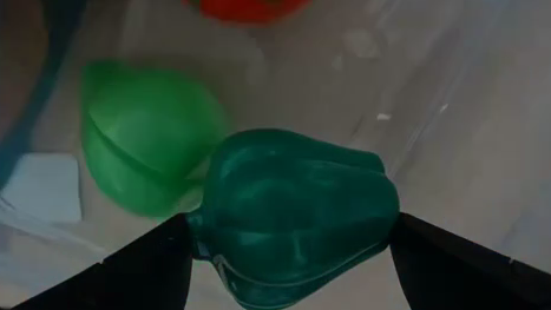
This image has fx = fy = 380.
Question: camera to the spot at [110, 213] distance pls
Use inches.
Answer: Roughly 6.9 in from the viewpoint.

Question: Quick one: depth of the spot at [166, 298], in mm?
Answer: The depth is 81 mm.

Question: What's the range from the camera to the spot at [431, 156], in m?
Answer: Estimated at 0.162 m.

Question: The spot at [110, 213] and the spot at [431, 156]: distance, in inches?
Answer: Looks like 5.7 in.

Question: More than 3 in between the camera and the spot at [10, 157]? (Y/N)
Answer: Y.

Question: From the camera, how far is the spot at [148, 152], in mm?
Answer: I'd estimate 111 mm.

